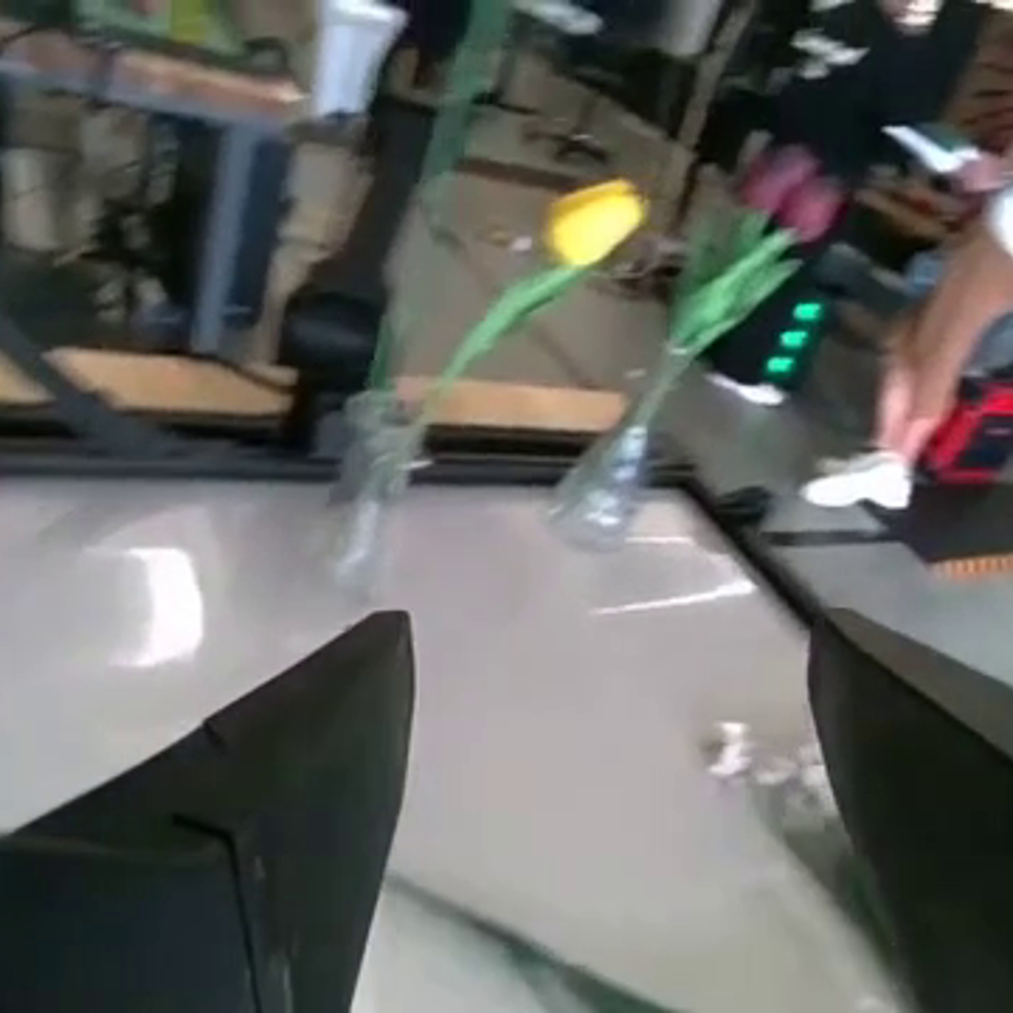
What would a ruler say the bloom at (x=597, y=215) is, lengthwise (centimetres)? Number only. 4.8
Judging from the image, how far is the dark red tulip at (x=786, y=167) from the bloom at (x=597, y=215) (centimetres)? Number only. 25.5
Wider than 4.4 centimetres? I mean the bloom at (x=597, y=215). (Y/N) N
